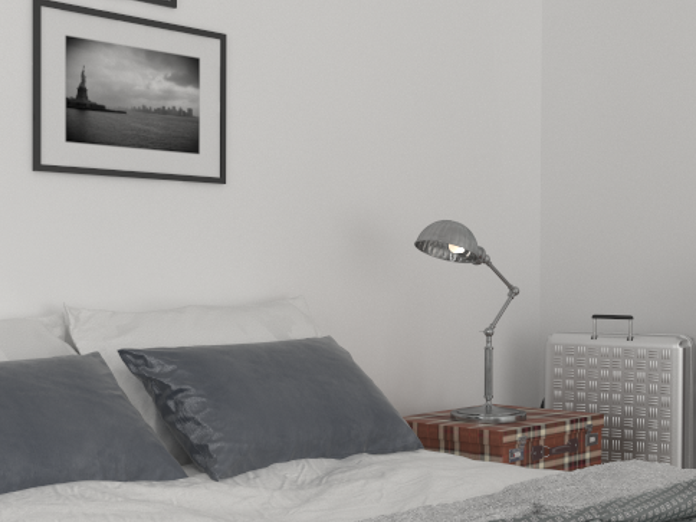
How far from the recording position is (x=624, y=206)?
17.4ft

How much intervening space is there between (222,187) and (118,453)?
1.36 meters

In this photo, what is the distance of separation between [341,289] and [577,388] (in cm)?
113

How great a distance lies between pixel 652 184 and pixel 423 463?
2.32 metres

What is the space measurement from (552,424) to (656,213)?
126 centimetres

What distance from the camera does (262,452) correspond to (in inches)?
132

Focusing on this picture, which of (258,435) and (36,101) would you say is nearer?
(258,435)

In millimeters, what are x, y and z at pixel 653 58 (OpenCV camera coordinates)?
(1264, -839, 5222)

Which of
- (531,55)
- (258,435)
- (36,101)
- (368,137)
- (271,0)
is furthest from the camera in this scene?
(531,55)

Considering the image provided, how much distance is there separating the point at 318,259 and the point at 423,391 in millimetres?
792

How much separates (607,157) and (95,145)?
2409 mm

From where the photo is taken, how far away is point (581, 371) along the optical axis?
5.08 m

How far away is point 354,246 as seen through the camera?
4.68 m

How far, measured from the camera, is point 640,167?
207 inches

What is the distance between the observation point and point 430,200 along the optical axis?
5.01m

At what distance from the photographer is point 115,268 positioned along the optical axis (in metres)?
3.88

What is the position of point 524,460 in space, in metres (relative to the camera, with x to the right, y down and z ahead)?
(0.59, 0.67, 4.26)

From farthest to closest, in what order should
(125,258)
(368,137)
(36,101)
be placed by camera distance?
(368,137) > (125,258) > (36,101)

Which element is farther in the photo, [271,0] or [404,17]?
[404,17]

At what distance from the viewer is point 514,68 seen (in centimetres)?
544

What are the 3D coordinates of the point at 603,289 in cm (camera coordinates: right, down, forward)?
(109, 12, 538)

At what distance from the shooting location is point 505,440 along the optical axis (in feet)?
13.7
